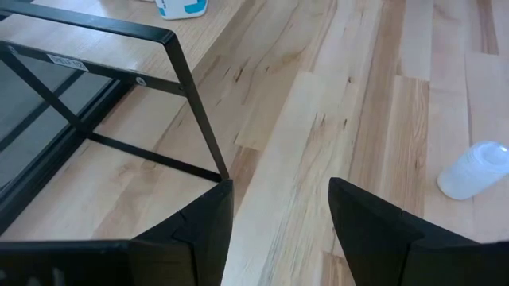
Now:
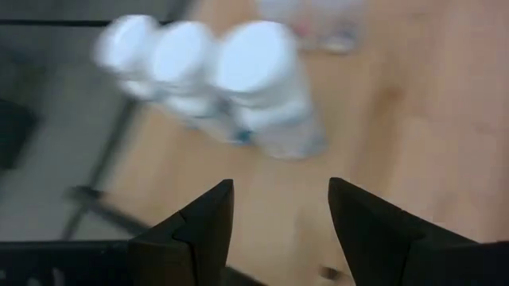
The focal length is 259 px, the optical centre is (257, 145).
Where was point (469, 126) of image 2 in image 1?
[343, 81]
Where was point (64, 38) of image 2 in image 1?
out of view
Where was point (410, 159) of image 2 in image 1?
[300, 98]
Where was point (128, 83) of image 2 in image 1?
out of view
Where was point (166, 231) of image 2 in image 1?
on the gripper
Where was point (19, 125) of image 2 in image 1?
out of view
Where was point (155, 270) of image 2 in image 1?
on the gripper
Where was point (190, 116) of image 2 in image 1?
out of view
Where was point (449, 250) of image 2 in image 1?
on the gripper
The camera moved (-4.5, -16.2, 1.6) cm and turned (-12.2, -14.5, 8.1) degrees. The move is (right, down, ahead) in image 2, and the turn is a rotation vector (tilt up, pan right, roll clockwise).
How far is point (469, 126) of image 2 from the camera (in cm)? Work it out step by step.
In image 1: (343, 81)
Lens distortion: small
With the camera's turn undone = (343, 81) rotated by (12.2, 14.5, -8.1) degrees = (420, -15)
Shift in y = -15 − 126 = -141 px
Pixels from centre = -15 − 145 = -160 px
Depth = (focal length × move down − pixels from centre × move ahead) ÷ shift = (259 × (-16.2) − (-160) × 1.6) ÷ (-141) = (-4195.8 − (-256)) ÷ (-141) = -3939.8 ÷ (-141) = 27.9 cm
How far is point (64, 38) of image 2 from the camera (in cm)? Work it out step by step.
In image 1: out of view, so can't triangulate
Estimated depth ≈ 239.0 cm
